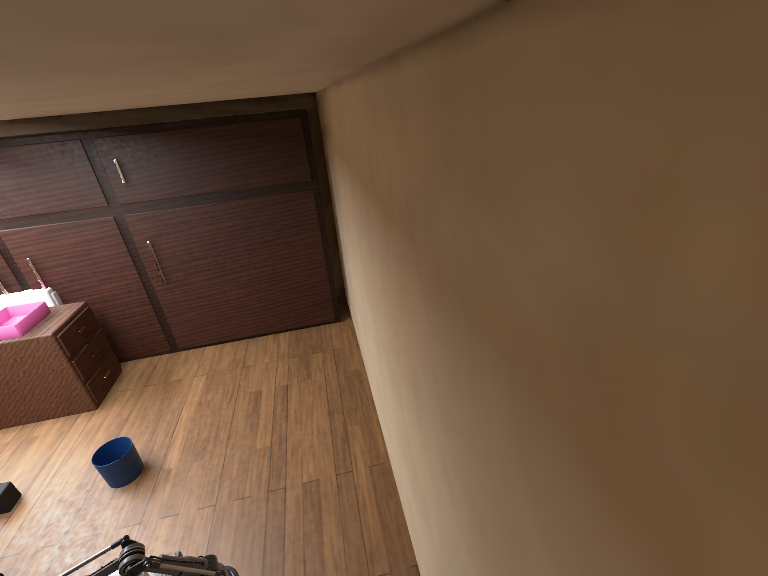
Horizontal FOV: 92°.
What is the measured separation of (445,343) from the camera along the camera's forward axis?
90.9 cm

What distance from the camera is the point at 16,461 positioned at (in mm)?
3289

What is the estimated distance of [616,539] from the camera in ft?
1.322

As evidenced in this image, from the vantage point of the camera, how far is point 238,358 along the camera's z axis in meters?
4.368

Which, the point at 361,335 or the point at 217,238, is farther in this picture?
the point at 217,238

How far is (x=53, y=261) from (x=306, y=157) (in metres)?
2.814

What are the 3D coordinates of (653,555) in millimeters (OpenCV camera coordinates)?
(258, 256, 354)

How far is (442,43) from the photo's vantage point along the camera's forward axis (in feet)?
2.054

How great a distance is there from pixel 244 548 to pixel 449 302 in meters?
2.622

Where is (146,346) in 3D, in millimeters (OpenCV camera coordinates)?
(-2847, 701, 4434)

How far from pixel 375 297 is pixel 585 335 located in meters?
1.729

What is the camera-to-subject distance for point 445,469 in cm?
113.8

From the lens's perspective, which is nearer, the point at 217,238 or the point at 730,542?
the point at 730,542

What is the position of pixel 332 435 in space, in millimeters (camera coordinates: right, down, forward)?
(-453, 1299, 3256)

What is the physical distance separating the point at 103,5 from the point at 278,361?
13.818 feet

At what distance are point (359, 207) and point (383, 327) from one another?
2.296ft

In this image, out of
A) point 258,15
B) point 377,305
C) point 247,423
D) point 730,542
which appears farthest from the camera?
point 247,423

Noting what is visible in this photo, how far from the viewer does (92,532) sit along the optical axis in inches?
104.94

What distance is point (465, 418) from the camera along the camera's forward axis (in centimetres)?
85.4

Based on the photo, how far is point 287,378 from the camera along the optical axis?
3.979 meters

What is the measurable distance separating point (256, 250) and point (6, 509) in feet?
9.551

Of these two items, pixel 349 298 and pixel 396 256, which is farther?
pixel 349 298

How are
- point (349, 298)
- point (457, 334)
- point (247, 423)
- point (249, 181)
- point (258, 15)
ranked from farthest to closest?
point (349, 298) > point (249, 181) > point (247, 423) > point (457, 334) > point (258, 15)
